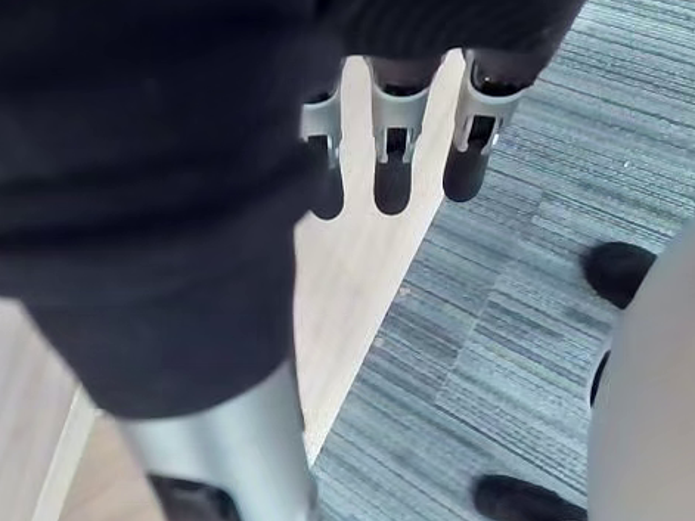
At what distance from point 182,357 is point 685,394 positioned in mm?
206

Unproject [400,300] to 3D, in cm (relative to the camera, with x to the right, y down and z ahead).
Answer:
(7.7, 5.9, 64.9)

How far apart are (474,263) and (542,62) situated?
20.51 inches

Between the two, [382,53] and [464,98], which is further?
[464,98]

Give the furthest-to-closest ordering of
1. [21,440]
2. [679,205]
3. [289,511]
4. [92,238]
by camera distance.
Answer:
[679,205], [21,440], [289,511], [92,238]

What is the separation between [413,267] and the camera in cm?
64.5

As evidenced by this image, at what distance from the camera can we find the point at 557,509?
21.26 inches

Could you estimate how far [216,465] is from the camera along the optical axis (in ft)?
0.19

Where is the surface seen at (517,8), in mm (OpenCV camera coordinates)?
(24, -35, 67)

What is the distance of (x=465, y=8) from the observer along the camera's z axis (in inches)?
2.55

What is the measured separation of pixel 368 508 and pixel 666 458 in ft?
1.83

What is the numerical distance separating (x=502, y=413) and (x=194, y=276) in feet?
2.00

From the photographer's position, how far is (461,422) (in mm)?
601

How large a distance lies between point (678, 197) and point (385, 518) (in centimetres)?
56.6

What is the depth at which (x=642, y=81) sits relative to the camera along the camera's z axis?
1.829ft

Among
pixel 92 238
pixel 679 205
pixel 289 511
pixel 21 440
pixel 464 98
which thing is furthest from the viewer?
pixel 679 205

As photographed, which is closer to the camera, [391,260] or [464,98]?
[464,98]

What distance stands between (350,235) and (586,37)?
0.38 metres

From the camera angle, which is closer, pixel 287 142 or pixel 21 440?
pixel 287 142

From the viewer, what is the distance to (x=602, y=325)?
21.56 inches

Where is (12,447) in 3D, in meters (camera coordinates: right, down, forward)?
(-0.192, 0.107, 0.243)

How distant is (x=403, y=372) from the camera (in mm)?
638

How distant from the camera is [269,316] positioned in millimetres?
61
